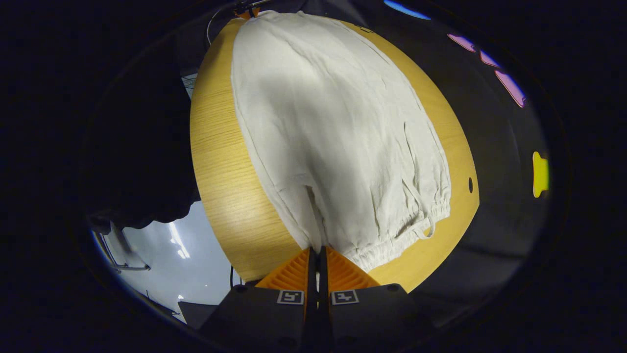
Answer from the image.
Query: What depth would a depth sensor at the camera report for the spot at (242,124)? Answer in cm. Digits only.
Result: 13.5
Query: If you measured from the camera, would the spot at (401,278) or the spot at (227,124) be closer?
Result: spot at (227,124)
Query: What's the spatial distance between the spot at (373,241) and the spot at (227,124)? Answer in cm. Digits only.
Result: 21.5
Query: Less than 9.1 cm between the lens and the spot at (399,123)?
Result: no
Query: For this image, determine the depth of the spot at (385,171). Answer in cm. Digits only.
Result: 17.6
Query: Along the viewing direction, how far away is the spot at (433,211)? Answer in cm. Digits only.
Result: 20.3
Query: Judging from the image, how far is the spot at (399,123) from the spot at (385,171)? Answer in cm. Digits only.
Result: 10.5
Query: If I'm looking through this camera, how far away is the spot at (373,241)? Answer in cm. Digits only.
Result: 15.7
